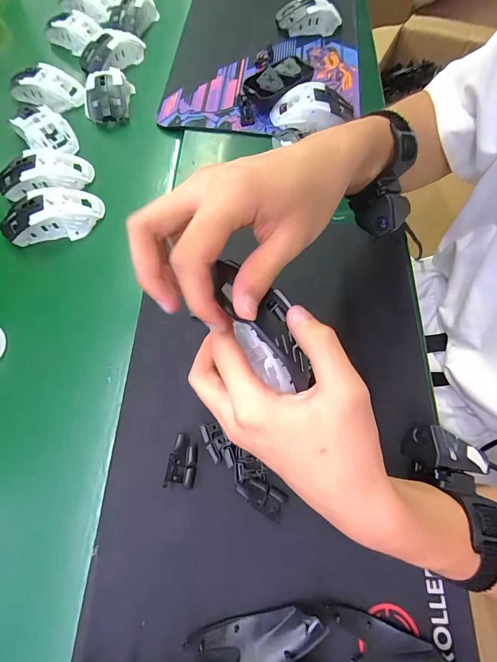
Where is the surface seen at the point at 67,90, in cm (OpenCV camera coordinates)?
(-27.2, -36.2, 48.0)

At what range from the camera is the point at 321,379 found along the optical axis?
175mm

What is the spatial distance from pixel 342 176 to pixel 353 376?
0.414 feet

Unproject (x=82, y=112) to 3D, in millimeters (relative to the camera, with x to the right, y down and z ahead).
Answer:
(-247, -326, 474)

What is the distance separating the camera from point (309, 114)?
17.18 inches

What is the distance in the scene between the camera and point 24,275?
37.1 centimetres

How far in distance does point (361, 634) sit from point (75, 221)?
485mm

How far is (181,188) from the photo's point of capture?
0.184m

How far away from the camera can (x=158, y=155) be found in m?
0.453

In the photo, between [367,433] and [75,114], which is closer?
[367,433]

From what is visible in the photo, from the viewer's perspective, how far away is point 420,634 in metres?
0.245

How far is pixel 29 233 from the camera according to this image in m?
0.378

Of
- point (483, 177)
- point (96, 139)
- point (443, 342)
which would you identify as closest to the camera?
point (483, 177)

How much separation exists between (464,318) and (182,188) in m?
0.339

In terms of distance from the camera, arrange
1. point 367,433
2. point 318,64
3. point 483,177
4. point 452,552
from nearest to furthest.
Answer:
1. point 367,433
2. point 452,552
3. point 483,177
4. point 318,64

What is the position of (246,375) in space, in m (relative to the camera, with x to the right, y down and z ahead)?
(-0.001, 0.026, 0.187)

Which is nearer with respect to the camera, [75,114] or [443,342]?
[443,342]

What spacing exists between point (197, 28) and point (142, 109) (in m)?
0.371

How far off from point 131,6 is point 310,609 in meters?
0.874

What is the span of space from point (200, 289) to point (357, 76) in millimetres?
554

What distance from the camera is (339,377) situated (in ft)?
0.564

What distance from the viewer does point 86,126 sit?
465 millimetres

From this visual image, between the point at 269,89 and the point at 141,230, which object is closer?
the point at 141,230
